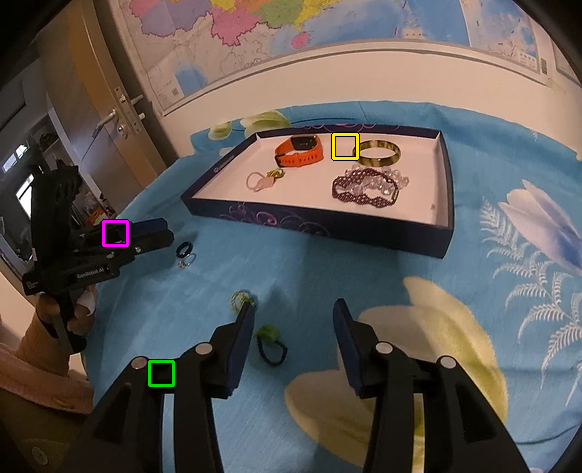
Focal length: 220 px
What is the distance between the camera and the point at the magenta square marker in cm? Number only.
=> 19.8
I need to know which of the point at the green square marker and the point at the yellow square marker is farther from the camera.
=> point at the yellow square marker
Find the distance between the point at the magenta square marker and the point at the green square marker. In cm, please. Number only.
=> 21.5
